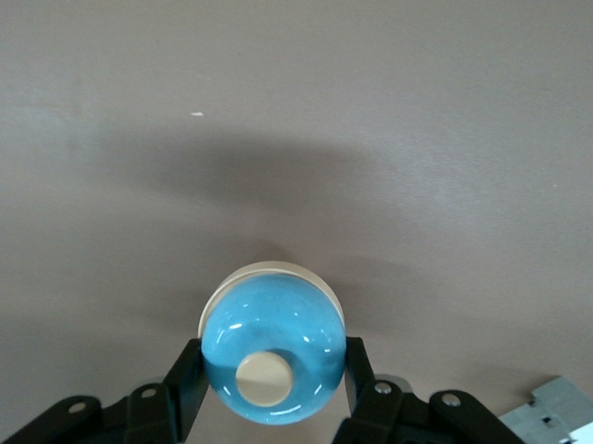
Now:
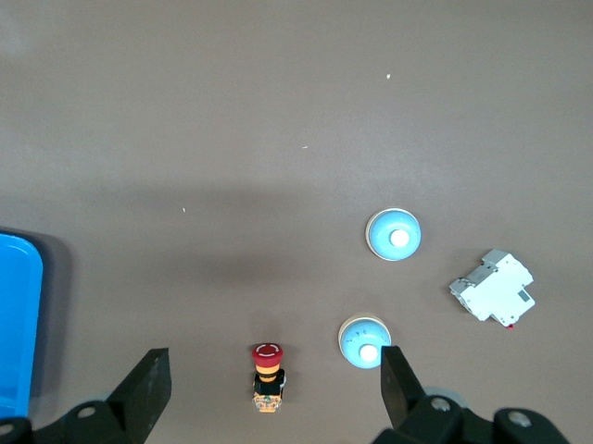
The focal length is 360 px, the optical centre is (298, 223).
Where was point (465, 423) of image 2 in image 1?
on the gripper
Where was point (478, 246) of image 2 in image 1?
[529, 367]
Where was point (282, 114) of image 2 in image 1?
[155, 36]
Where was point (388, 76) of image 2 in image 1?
out of view
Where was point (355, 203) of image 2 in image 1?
[286, 241]
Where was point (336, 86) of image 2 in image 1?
out of view
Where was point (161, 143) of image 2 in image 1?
out of view
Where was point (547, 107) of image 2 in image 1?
out of view
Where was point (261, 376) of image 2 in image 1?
out of view
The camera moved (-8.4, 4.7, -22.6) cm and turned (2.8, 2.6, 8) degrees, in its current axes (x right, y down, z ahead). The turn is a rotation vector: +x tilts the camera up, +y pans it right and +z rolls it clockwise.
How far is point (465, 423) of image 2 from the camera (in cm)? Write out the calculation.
Match in image 1: it moves with the camera, so can't triangulate
Depth by eye ≈ 9.9 cm
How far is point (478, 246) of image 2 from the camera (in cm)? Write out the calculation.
Match in image 1: (529, 367)
Lens distortion: small
With the camera's turn undone = (529, 367) rotated by (-2.8, -2.6, -8) degrees = (529, 351)
Shift in y = 351 − 246 = 105 px
Pixels from centre = 351 − 223 = 128 px
Depth = (focal length × move down − pixels from centre × move ahead) ÷ shift = (360 × 4.7 − 128 × (-22.6)) ÷ 105 = (1692 − (-2892.8)) ÷ 105 = 4584.8 ÷ 105 = 43.7 cm
